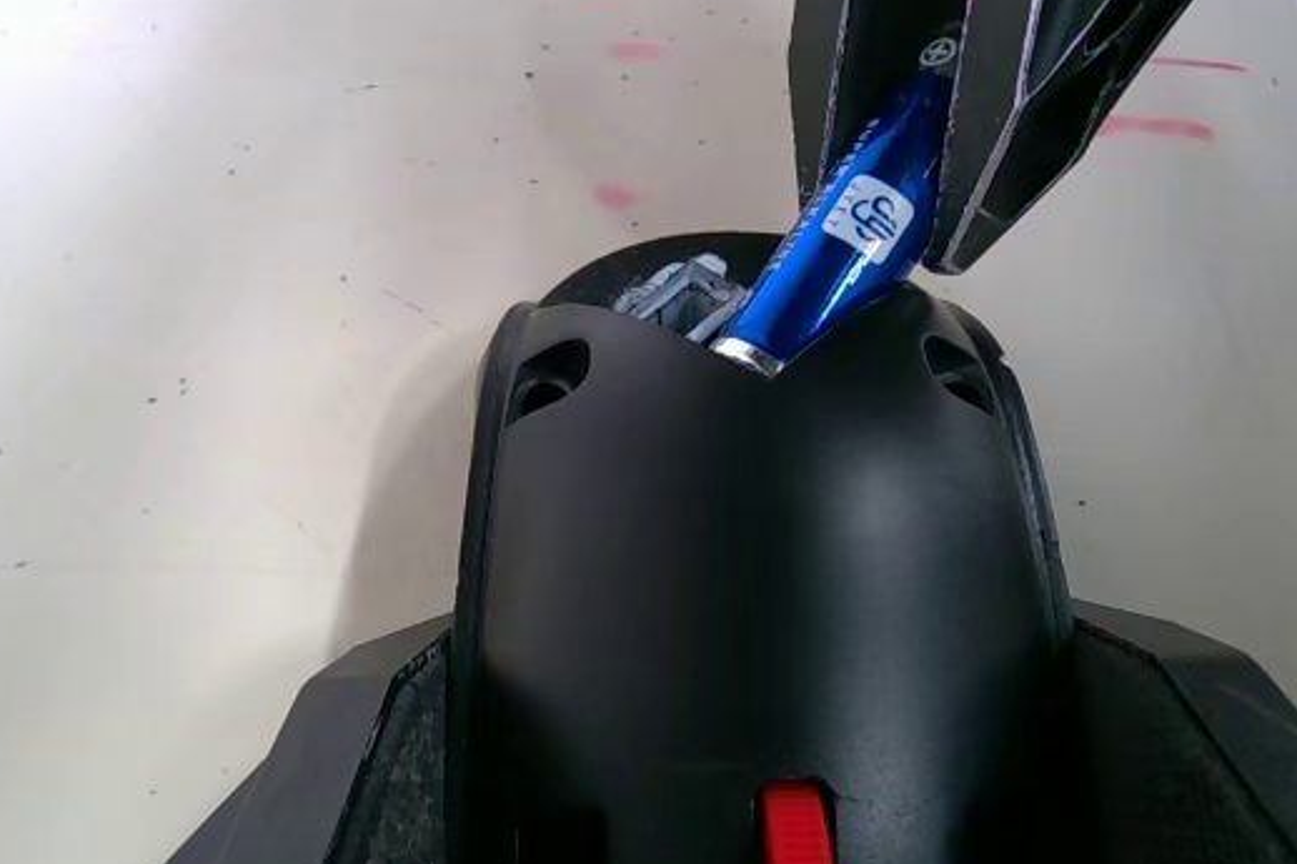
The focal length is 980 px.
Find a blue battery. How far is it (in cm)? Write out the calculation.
Location: (862, 236)
Edge pixels: (823, 187), (918, 257)
Size in pixels = sqrt((918 - 823)**2 + (257 - 187)**2) = 118 px
True size ~ 1.2 cm
Distance = focal length * true size / size in pixels = 980 * 1.2 / 118 = 10.0 cm
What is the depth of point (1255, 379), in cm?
13.9
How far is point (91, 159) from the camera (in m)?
0.147
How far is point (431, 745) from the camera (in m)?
0.080
